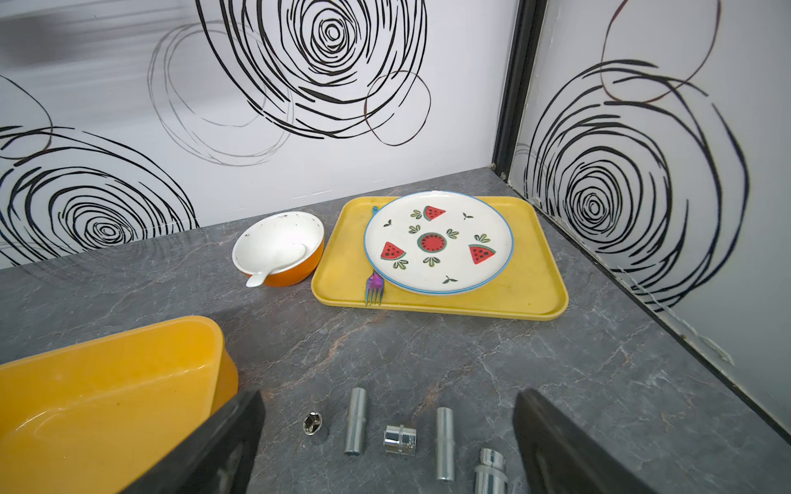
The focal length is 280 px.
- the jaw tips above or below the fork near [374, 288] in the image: Below.
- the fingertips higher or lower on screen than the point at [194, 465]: Higher.
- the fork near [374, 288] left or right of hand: Left.
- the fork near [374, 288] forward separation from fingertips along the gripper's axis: 231 mm.
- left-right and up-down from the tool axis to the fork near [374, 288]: 19 mm left / 115 mm down.
